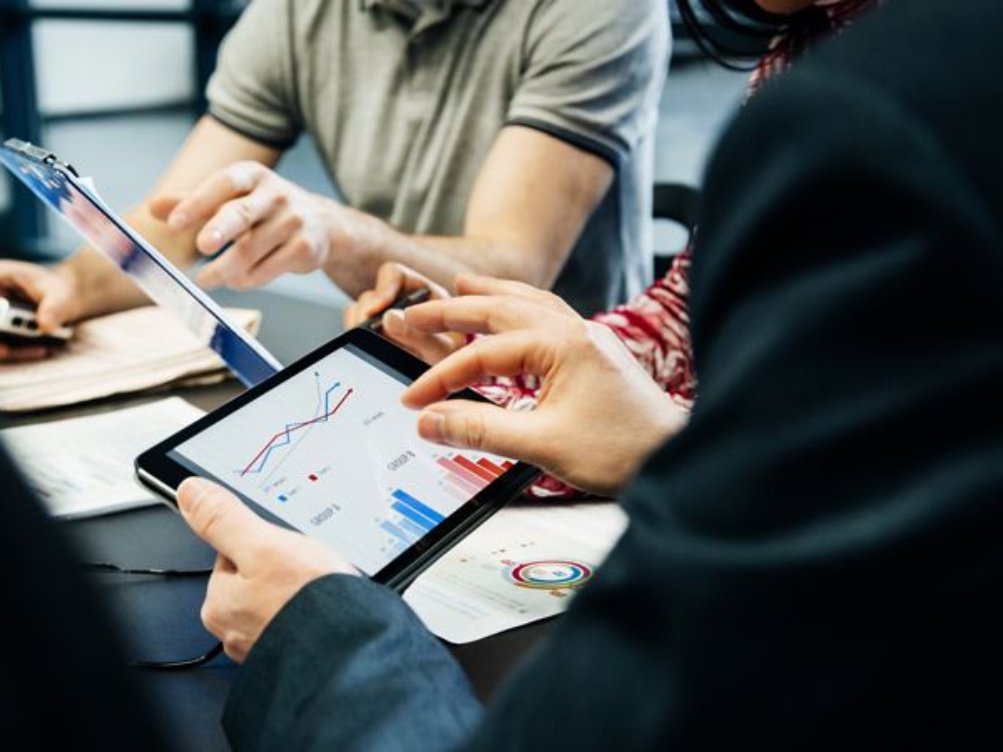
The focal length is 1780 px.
**ok so the white paper document at pixel (96, 363) and the tablet at pixel (343, 460), which one is further away from the camera in this shot**
white paper document

